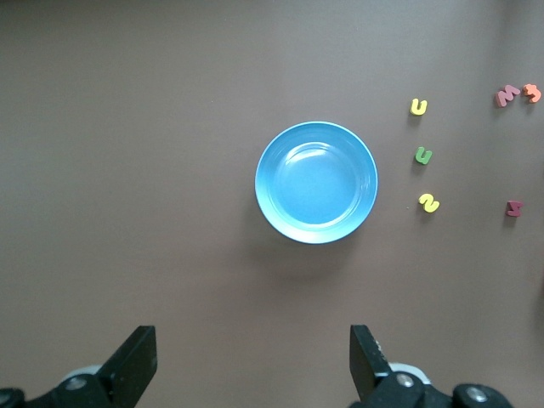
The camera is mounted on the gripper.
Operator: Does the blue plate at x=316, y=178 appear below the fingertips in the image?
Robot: No.
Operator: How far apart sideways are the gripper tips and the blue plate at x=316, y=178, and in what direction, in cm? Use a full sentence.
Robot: The left-right offset of the blue plate at x=316, y=178 with respect to the end effector is 7.9 cm to the right.
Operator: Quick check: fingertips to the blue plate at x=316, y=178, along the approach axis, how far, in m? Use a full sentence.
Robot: Along where the gripper points, the separation between its tips and the blue plate at x=316, y=178 is 0.393 m.
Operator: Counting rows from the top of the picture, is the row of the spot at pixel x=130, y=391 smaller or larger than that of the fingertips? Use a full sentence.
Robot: The row number is larger for the spot at pixel x=130, y=391.
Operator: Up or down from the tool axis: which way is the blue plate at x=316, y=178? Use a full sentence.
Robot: In the end effector's frame, pointing straight at the blue plate at x=316, y=178 requires the gripper to move up.
